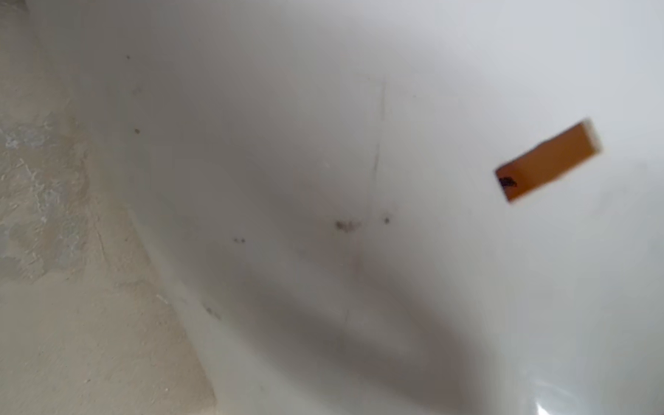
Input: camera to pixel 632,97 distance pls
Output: The distance from the camera to pixel 632,97 is 9.7 cm.
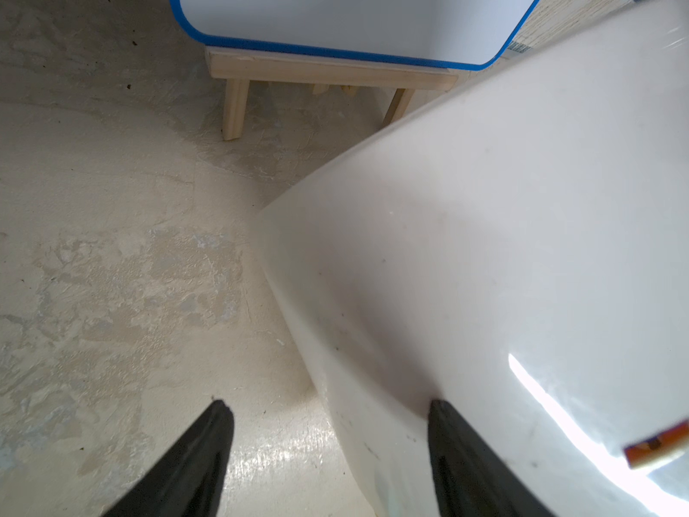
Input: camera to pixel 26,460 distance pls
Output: The distance from the camera to pixel 26,460 is 19.1 cm.
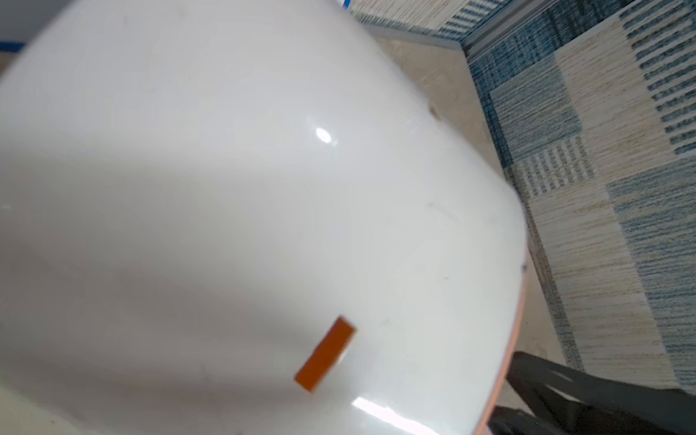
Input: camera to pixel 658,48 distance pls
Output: The distance from the camera to pixel 658,48 is 62.4 cm.
